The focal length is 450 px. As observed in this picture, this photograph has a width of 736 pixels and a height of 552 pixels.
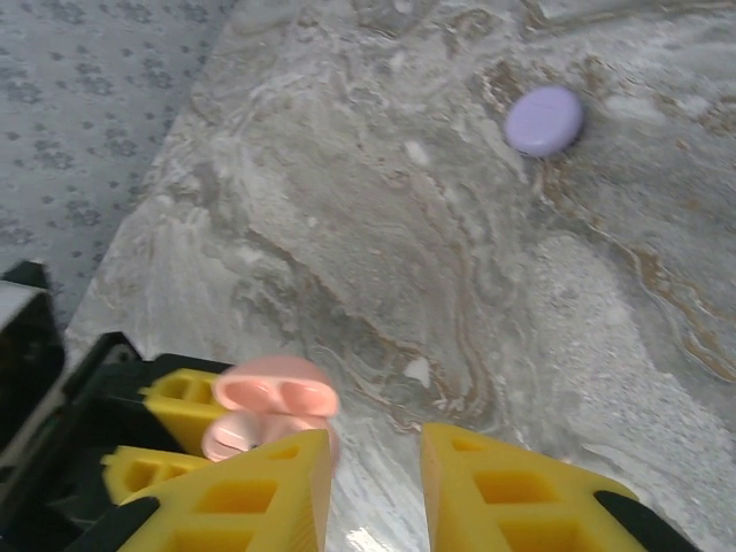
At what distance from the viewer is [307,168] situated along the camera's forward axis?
0.445 meters

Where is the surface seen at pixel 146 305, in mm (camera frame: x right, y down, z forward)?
(-264, 34, 530)

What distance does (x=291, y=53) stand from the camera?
1.732 feet

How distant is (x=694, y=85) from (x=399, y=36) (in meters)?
0.261

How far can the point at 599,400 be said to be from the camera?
0.244 meters

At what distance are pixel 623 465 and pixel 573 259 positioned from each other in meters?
0.118

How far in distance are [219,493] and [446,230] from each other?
0.931 ft

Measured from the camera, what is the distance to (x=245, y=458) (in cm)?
7.6

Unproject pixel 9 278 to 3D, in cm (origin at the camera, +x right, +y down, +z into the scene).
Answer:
(-12.1, 0.1, 15.0)

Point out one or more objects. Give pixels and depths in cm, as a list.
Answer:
- round lilac disc (544, 120): 29.6 cm

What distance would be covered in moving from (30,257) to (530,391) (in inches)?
26.32

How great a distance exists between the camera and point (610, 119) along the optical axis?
29.1 cm

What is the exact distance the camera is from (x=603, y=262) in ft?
0.872

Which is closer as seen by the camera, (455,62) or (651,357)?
(651,357)

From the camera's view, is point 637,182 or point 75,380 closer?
point 75,380

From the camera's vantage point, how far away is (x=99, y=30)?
0.595 meters

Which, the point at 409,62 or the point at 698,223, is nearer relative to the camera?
the point at 698,223

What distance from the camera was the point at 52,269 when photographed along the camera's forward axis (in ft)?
2.090
